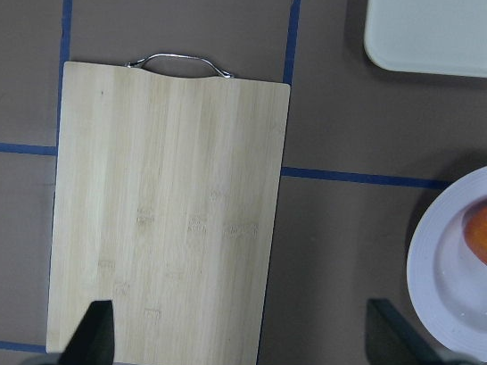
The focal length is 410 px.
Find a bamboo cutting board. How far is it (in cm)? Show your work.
Position in the image: (169, 164)
Edges: (54, 207), (271, 230)
Size in the image = √((271 − 54)² + (230 − 207)²) = 218 px
Real size ≈ 24.4 cm
Distance from the camera = focal length × real size ÷ size in the image = 410 × 24.4 ÷ 218 = 45.9 cm
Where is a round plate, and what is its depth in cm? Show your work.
Position in the image: (446, 274)
Edges: (446, 189), (446, 346)
Size in the image = 346 − 189 = 157 px
Real size ≈ 17.4 cm
Distance from the camera = focal length × real size ÷ size in the image = 410 × 17.4 ÷ 157 = 45.4 cm
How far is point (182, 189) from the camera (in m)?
0.456
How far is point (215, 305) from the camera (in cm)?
47.1
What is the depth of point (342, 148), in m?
0.457
